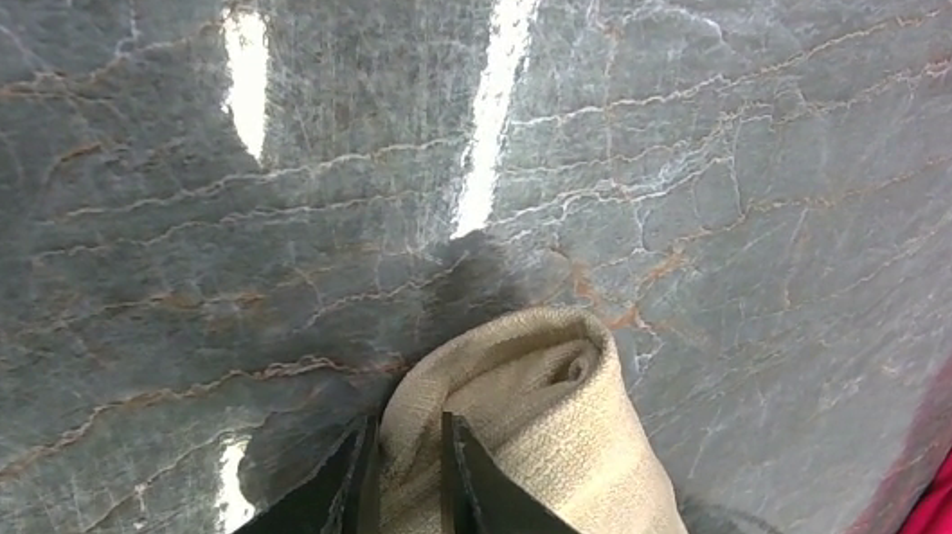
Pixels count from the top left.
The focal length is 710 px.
how far till the fingertips are even with the cloth at pixel column 533, row 378
In centimeters, please. That'd be 1.1 centimeters.
Which way is the cloth at pixel column 533, row 378 from the gripper, left or right? Right, judging by the image.
